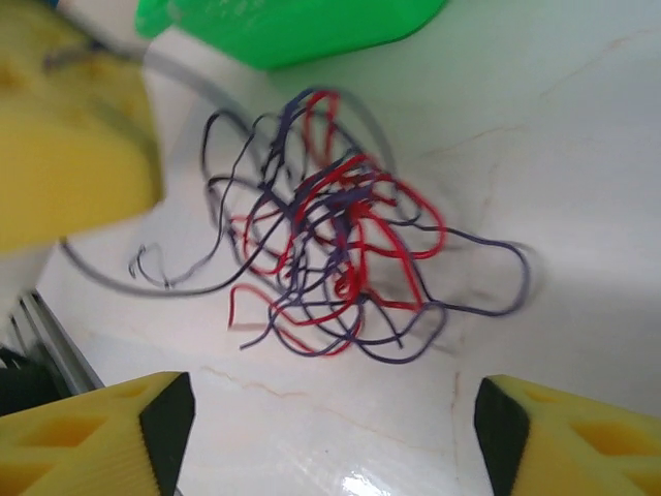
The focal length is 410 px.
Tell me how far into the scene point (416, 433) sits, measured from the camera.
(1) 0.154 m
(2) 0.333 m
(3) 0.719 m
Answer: (1) 0.154 m
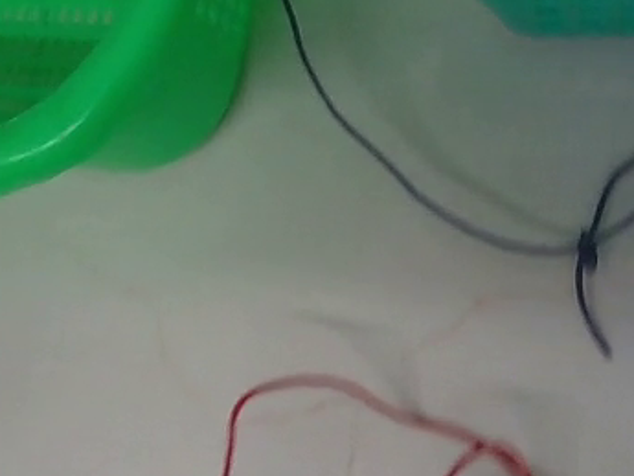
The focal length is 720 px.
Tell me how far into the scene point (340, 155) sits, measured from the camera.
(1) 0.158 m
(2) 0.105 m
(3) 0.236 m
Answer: (3) 0.236 m
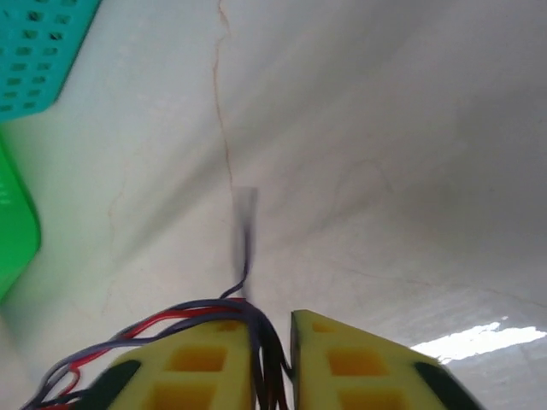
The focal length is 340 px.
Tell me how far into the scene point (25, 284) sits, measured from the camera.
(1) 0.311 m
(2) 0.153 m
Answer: (1) 0.311 m
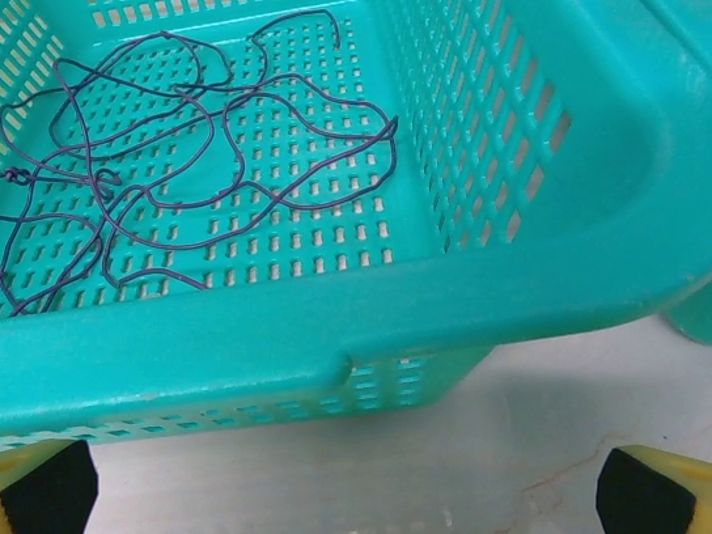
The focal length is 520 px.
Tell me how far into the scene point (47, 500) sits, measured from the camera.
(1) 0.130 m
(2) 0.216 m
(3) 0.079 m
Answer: (3) 0.079 m
